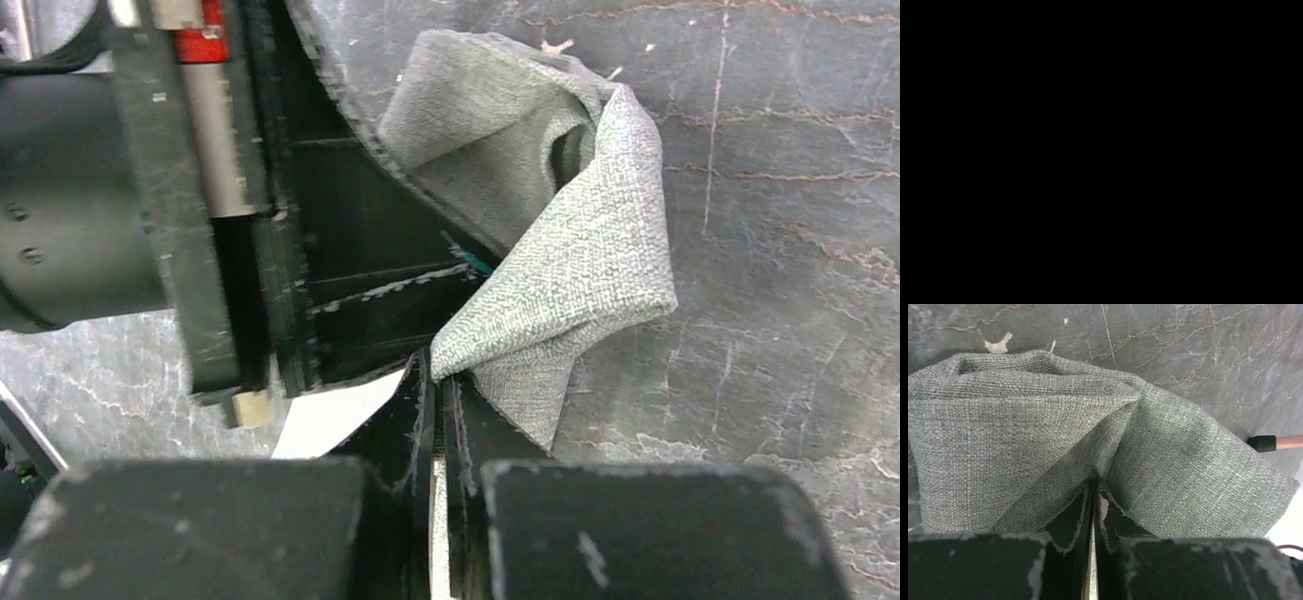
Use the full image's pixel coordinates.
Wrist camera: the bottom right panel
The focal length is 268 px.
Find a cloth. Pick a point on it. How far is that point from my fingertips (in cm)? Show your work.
Where the fingertips would meet: pixel (1092, 486), depth ~ 14.9 cm
Cloth: pixel (1034, 440), depth ~ 9.0 cm
Ahead = object depth - fingertip depth = 9.0 - 14.9 = -5.9 cm
Right of the fingertips ~ -1.9 cm
Down from the fingertips ~ -2.3 cm
Distance = sqrt(ahead**2 + right**2 + down**2) = sqrt((-5.9)**2 + (-1.9)**2 + (-2.3)**2) = 6.6 cm
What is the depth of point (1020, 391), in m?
0.087
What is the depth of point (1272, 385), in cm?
29.0
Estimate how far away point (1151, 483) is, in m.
0.117
